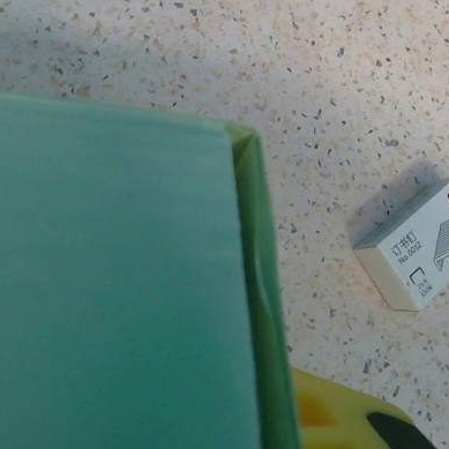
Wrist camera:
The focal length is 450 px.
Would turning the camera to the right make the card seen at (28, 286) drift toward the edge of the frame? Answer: yes
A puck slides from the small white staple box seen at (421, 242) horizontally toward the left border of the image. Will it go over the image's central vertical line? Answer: yes
